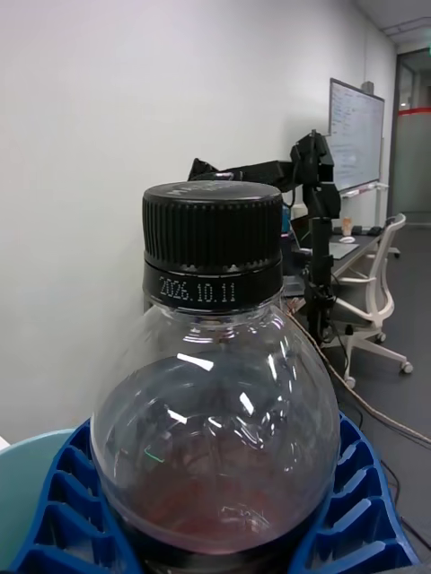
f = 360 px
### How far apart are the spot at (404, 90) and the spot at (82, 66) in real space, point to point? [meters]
5.735 meters

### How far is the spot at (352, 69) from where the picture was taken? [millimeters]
3739 millimeters

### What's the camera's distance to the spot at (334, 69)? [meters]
3.351 meters

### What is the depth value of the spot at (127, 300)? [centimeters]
175.3 centimeters

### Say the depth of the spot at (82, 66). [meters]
1.388 meters

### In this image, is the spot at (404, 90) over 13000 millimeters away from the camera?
No

